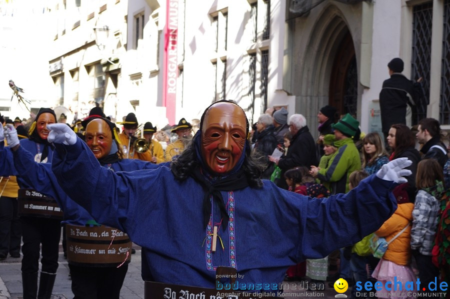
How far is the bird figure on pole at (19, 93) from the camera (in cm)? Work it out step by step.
Endpoints: (9, 80), (29, 111)
True size ≈ 31.5 cm
Size in pixels = √((29 − 9)² + (111 − 80)²) = 37 px
Focal length ≈ 700 px
Distance from the camera = focal length × true size ÷ size in pixels = 700 × 31.5 ÷ 37 = 595.9 cm
